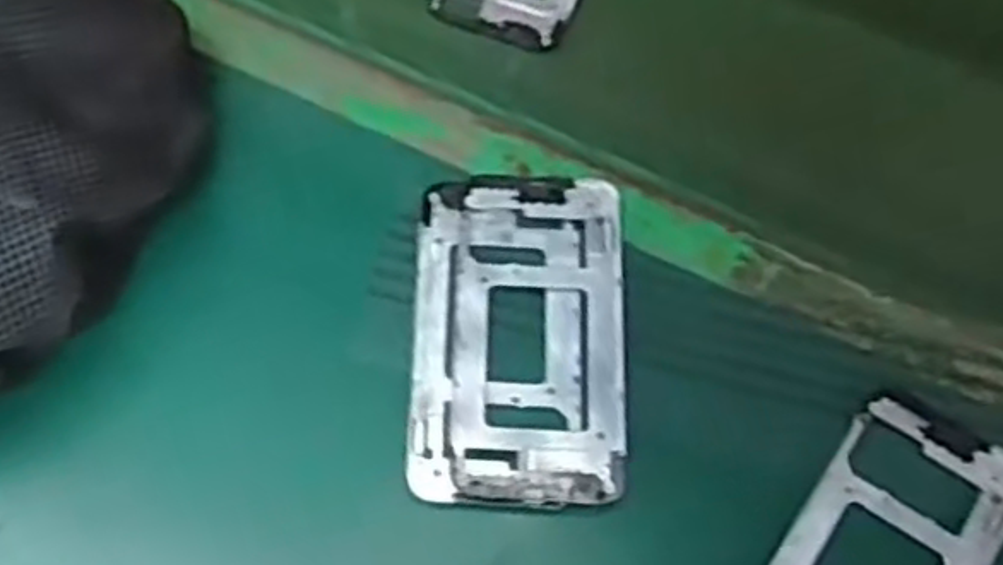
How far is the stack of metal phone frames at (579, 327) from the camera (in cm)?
46.6
